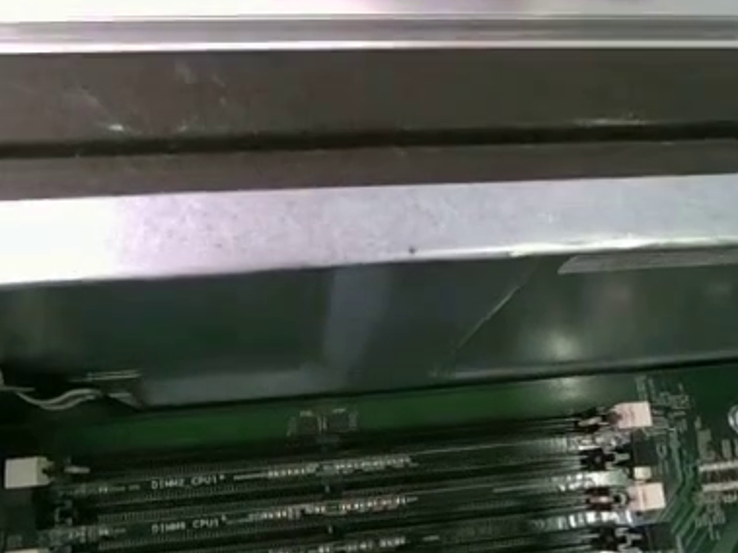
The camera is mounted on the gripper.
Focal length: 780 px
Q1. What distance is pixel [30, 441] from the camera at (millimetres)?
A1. about 195 millimetres

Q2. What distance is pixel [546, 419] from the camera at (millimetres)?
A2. about 205 millimetres

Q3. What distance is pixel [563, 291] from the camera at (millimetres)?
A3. about 121 millimetres

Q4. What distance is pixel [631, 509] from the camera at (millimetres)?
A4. about 190 millimetres

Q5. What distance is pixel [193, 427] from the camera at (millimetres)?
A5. about 198 millimetres

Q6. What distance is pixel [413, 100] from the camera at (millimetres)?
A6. about 63 millimetres

